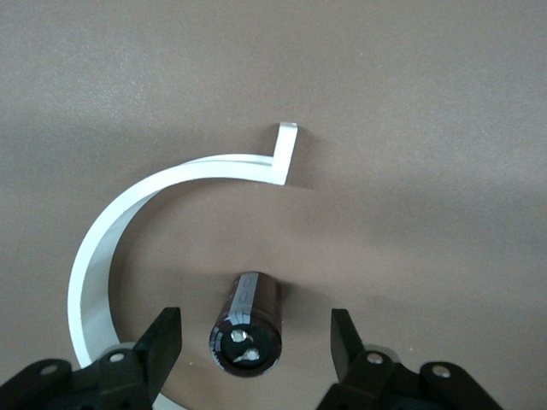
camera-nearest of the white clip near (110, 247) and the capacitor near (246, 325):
The capacitor
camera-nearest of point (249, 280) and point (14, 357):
Point (249, 280)
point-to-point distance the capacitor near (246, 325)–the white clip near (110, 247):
84 mm
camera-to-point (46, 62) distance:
158 mm
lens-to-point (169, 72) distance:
157 mm
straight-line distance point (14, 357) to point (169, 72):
183 mm
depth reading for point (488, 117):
156 mm
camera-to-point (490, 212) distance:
164 mm
